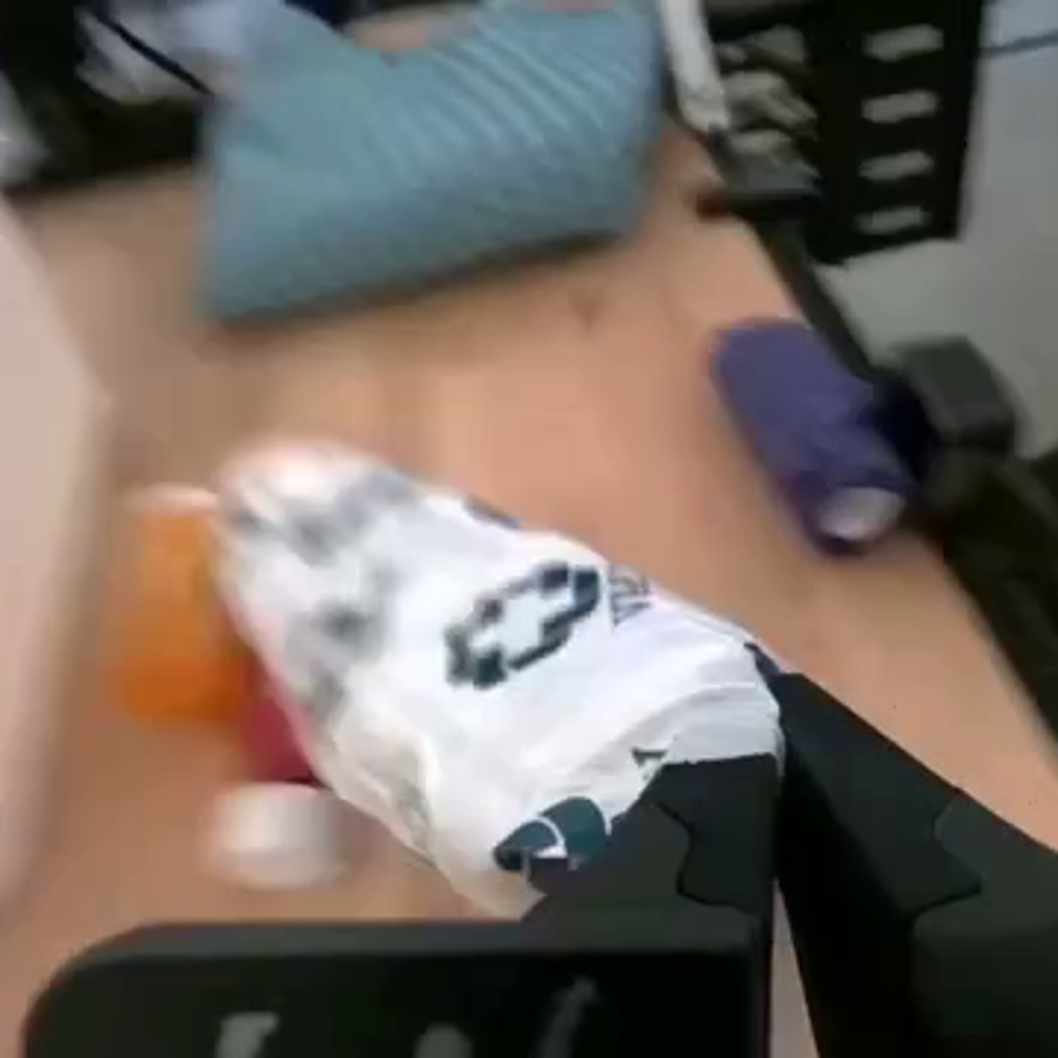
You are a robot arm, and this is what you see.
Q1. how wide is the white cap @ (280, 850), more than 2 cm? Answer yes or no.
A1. Yes.

